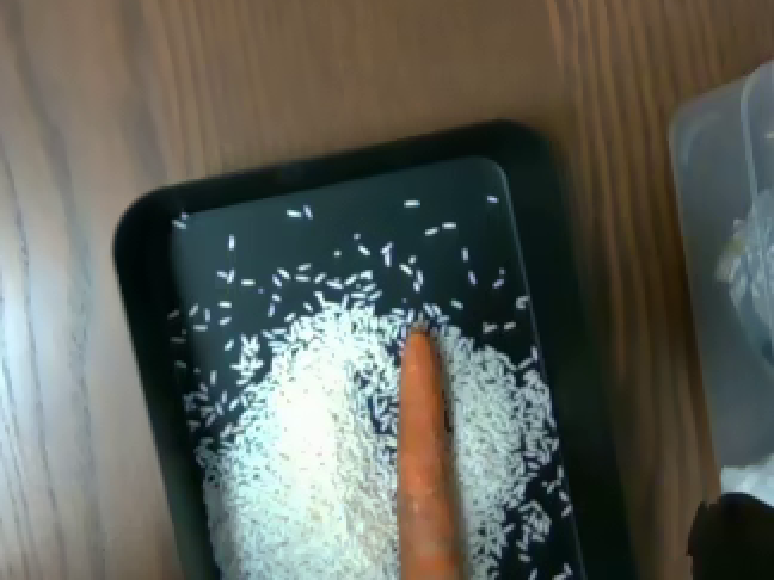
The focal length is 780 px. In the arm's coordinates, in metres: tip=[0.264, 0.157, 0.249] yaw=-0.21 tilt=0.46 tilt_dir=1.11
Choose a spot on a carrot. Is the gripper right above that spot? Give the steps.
Carrot: pixel (424, 492)
Going straight down, the gripper lands at: (252, 334)
Error right in the image ≈ 0.076 m
Error up in the image ≈ -0.070 m
Image right, in the arm's axes = (cos(yaw), sin(yaw)) = (cos(-0.21), sin(-0.21)) = (0.978, -0.208)
Image up, in the arm's axes = (-sin(yaw), cos(yaw)) = (0.208, 0.978)
Move = error right × image right + error up × image up = 0.076 × (0.978, -0.208) + (-0.070) × (0.208, 0.978) = (0.060, -0.084) m
New position = tip + move = (0.264, 0.157) + (0.060, -0.084) = (0.324, 0.073) m
Distance to move = √(0.060² + (-0.084)²) = 0.103 m
Lined up (within 0.02 m)? 0.103 ≥ 0.02, so no
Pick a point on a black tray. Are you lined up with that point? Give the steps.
Black tray: pixel (476, 170)
Going straight down, the gripper lands at: (252, 334)
Error right in the image ≈ 0.102 m
Error up in the image ≈ 0.076 m
Image right, in the arm's axes = (cos(yaw), sin(yaw)) = (cos(-0.21), sin(-0.21)) = (0.978, -0.208)
Image up, in the arm's axes = (-sin(yaw), cos(yaw)) = (0.208, 0.978)
Move = error right × image right + error up × image up = 0.102 × (0.978, -0.208) + 0.076 × (0.208, 0.978) = (0.116, 0.053) m
New position = tip + move = (0.264, 0.157) + (0.116, 0.053) = (0.380, 0.210) m
Distance to move = √(0.116² + 0.053²) = 0.128 m
Lined up (within 0.02 m)? 0.128 ≥ 0.02, so no
